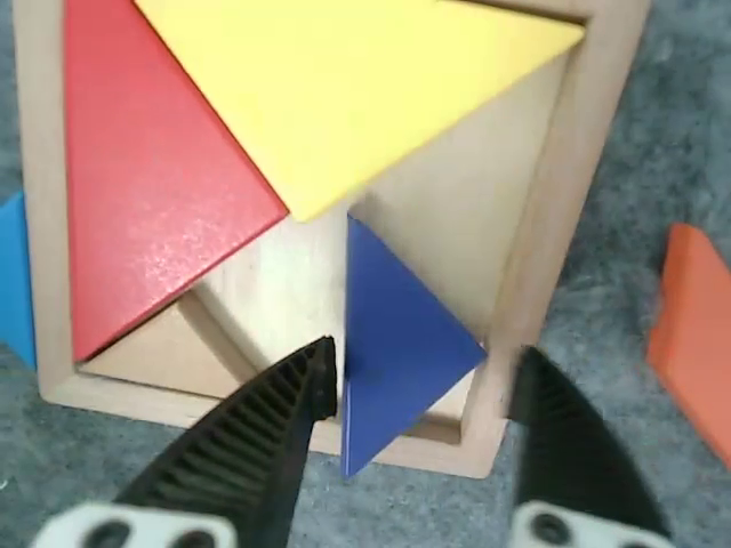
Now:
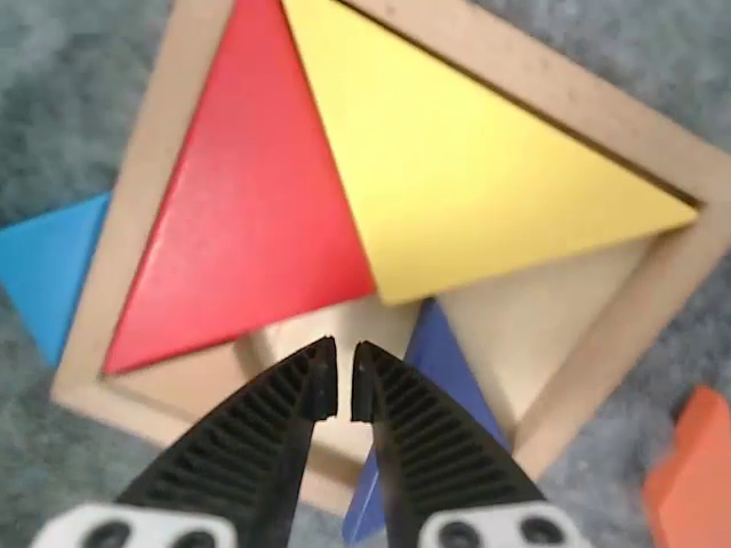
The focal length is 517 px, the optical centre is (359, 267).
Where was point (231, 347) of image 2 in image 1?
[179, 305]
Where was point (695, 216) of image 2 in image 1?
[582, 33]
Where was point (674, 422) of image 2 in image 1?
[658, 272]
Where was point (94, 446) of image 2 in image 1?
[105, 443]
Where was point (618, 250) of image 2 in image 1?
[527, 101]
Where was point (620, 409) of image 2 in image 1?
[595, 275]
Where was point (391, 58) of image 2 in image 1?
out of view
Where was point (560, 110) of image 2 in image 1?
out of view
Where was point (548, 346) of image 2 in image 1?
[492, 226]
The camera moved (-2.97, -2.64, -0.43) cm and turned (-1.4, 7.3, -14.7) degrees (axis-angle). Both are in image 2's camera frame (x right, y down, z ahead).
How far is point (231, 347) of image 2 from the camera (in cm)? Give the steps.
Same point in image 1: (179, 305)
Lens distortion: small
Without the rotation = (179, 305) rotated by (1.4, -7.3, 14.7) degrees = (100, 236)
Parallax in x = 100 - 231 = -131 px
Pixels from centre = 100 - 359 = -259 px
Depth = (focal length · move right - pixels from centre · move ahead) / parallax = (517 · (-2.97) - (-259) · (-0.43)) / (-131) = (-1535.49 - 111.37) / (-131) = -1646.86 / (-131) = 12.6 cm
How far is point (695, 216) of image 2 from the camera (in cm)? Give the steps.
Same point in image 1: (582, 33)
Lens distortion: small
Without the rotation = (582, 33) rotated by (1.4, -7.3, 14.7) degrees = (560, 84)
Parallax in x = 560 - 695 = -135 px
Pixels from centre = 560 - 359 = 201 px
Depth = (focal length · move right - pixels from centre · move ahead) / parallax = (517 · (-2.97) - 201 · (-0.43)) / (-135) = (-1535.49 - (-86.43)) / (-135) = -1449.06 / (-135) = 10.7 cm
